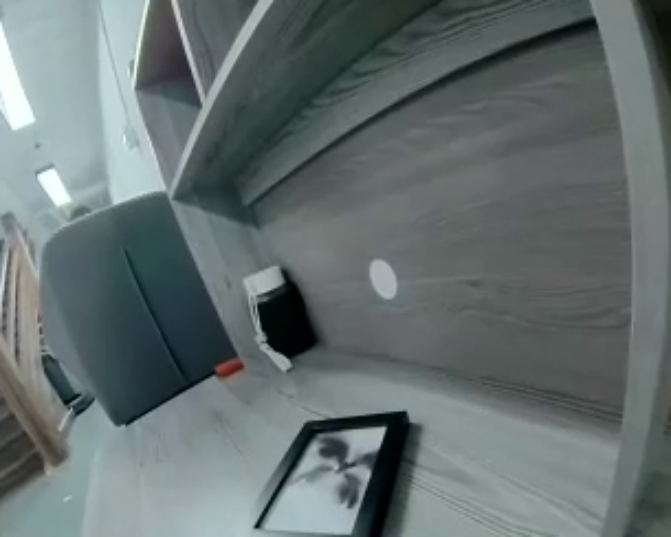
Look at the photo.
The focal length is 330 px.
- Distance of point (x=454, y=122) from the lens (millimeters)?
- 269 millimeters.
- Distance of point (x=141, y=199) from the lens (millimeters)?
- 657 millimeters.
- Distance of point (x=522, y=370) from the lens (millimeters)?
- 270 millimeters.
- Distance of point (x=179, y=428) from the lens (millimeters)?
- 458 millimeters.
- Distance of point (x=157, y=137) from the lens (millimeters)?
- 576 millimeters.
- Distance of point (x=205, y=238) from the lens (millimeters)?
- 603 millimeters.
